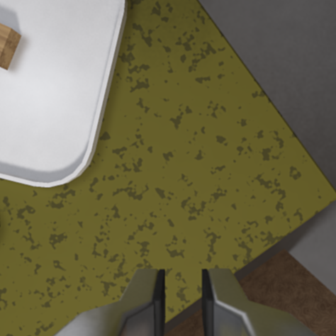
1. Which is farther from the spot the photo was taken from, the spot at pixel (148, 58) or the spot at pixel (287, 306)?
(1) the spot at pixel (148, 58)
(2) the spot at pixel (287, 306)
2
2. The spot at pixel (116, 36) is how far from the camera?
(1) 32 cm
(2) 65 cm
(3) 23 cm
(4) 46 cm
3
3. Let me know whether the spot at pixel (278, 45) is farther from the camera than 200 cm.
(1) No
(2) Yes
1
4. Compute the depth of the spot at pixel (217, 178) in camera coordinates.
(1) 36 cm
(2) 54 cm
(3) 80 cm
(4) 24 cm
4
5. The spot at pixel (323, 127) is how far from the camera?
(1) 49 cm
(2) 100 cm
2
